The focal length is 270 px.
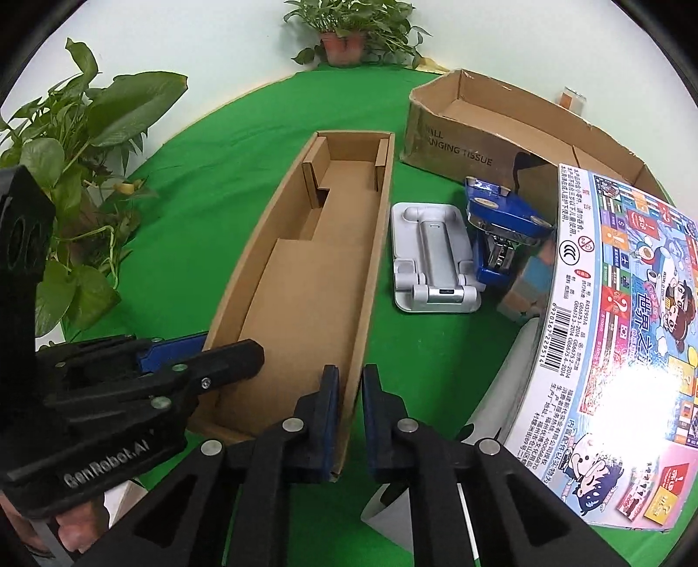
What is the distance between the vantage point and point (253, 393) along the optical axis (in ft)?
0.47

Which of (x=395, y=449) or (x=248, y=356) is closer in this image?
(x=395, y=449)

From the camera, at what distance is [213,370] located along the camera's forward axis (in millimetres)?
115

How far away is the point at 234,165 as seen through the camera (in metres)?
0.38

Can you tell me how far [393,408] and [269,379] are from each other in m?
0.08

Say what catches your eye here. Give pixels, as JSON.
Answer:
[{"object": "white roll", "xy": [506, 387]}, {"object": "grey phone stand", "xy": [431, 261]}, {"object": "blue stapler", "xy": [497, 230]}, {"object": "colourful game box", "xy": [624, 340]}, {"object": "larger open cardboard box", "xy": [501, 135]}]

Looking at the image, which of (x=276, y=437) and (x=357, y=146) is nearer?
(x=276, y=437)

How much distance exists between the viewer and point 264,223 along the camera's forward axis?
17.3 cm

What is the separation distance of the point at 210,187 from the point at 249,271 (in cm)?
29.5

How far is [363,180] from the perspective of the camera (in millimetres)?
232

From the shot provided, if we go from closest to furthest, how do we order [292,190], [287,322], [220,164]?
1. [287,322]
2. [292,190]
3. [220,164]

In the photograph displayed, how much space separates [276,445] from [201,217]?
35.5 cm

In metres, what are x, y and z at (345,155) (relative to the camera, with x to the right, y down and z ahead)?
(-0.003, -0.154, 0.247)

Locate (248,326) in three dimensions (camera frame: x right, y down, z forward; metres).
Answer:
(-0.063, 0.014, 0.162)

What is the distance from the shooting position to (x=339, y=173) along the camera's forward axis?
241mm

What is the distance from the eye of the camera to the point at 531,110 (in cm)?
37.1

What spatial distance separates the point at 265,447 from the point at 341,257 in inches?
5.40

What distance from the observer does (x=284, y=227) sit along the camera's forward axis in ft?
0.65
